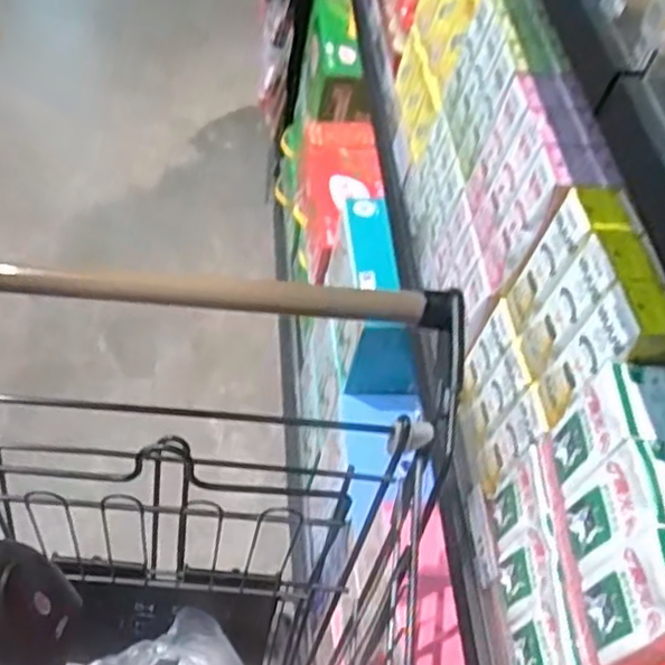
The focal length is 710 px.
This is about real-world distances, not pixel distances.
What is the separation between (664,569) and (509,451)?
0.229m

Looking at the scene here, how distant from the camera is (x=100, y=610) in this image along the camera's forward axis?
64.7 cm

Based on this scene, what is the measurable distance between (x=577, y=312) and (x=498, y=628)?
0.848 ft

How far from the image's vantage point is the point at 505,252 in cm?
71.0

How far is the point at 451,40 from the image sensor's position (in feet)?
3.033

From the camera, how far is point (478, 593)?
0.639 meters

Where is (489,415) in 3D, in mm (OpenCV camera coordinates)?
(136, 88, 715)

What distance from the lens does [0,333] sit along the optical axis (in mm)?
1670

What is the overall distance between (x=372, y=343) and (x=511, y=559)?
47.8 cm

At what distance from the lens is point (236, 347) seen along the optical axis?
66.72 inches

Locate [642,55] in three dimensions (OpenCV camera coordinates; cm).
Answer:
(17.2, -15.4, 53.2)

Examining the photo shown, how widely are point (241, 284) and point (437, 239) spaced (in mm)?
347

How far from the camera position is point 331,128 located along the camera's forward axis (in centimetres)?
145.9

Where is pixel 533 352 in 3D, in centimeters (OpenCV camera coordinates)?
(15.6, 2.8, 66.4)

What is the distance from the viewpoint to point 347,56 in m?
1.435

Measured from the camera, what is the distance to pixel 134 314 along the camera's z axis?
172.9cm
